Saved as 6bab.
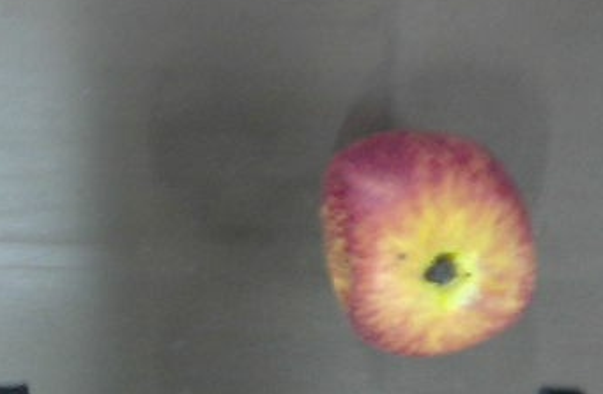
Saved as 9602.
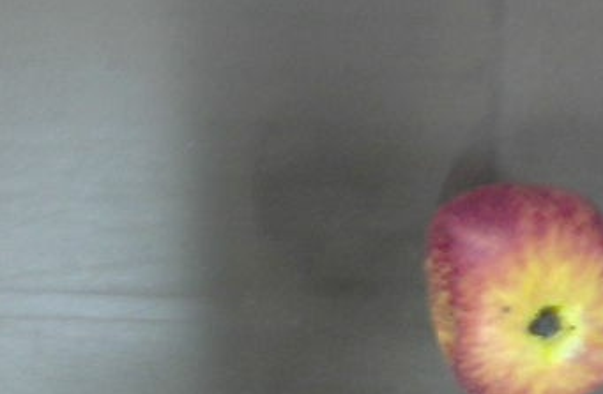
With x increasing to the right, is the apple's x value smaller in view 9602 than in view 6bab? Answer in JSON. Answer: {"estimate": "no"}
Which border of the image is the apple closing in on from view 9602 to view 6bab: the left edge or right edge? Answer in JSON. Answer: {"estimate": "left edge"}
